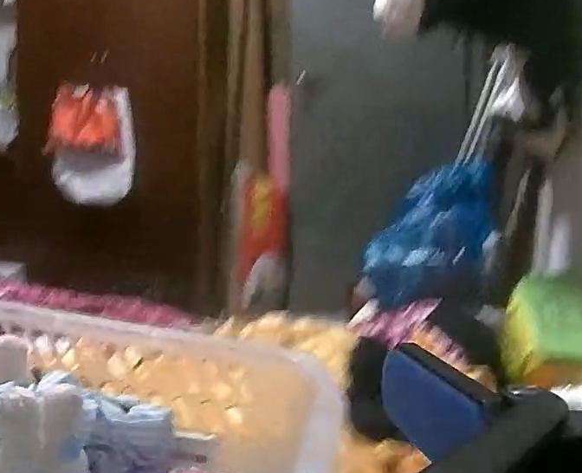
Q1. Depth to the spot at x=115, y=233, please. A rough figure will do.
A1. 253cm

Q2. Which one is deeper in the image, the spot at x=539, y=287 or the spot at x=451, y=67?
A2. The spot at x=451, y=67

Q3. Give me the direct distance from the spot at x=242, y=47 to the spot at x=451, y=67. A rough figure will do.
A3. 90cm

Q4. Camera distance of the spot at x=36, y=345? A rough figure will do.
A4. 39cm

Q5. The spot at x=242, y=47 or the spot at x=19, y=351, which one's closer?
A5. The spot at x=19, y=351

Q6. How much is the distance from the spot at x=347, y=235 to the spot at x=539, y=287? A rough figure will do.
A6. 156cm

